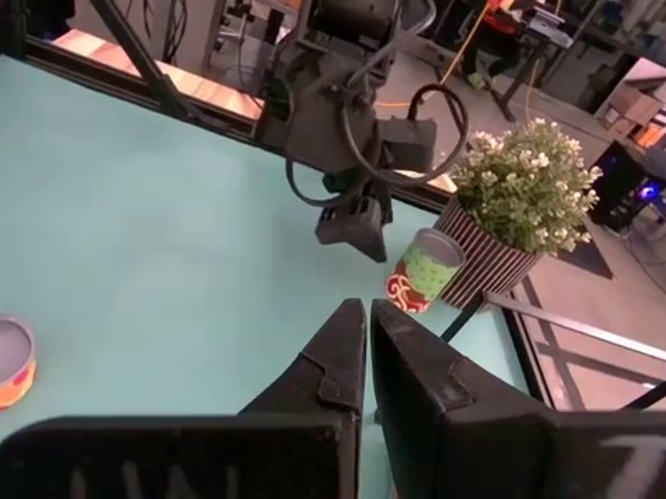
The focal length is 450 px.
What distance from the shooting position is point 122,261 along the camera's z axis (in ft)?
1.45

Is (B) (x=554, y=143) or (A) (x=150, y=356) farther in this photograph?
(B) (x=554, y=143)

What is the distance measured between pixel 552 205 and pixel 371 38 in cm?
26.4

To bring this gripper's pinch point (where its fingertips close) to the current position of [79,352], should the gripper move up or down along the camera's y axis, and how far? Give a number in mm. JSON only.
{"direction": "down", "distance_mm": 65}

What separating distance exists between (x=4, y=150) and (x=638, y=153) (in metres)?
3.55

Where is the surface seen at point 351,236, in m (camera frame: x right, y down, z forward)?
(0.016, -0.011, 0.384)

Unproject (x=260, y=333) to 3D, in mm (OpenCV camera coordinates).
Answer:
(-71, 82, 443)

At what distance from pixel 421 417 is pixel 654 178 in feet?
11.38

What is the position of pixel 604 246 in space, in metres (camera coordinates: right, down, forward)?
(1.706, -0.022, 2.826)

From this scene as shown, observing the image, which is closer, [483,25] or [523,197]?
[523,197]

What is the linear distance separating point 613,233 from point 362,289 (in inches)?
122.78

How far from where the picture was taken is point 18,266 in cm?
39.5

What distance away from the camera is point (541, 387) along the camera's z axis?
0.52 metres

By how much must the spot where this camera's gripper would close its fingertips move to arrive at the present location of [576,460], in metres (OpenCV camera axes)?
(0.008, -0.001, -0.074)

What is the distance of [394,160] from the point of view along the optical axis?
411 mm

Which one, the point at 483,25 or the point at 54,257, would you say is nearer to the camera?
the point at 54,257

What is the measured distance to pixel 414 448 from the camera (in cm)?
7.0

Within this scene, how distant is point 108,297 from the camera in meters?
0.41

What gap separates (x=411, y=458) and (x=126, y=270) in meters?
0.42

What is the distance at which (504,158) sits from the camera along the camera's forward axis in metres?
0.50

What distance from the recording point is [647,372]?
199.8cm

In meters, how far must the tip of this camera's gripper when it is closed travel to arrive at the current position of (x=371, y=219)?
0.28

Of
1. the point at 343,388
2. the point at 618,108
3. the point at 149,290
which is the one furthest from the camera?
the point at 618,108

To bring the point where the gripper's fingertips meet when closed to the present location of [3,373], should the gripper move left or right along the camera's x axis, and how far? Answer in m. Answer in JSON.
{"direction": "left", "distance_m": 0.237}

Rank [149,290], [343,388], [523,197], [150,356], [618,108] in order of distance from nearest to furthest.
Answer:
[343,388]
[150,356]
[149,290]
[523,197]
[618,108]

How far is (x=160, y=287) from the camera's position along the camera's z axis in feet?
1.43

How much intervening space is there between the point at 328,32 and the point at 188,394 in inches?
12.30
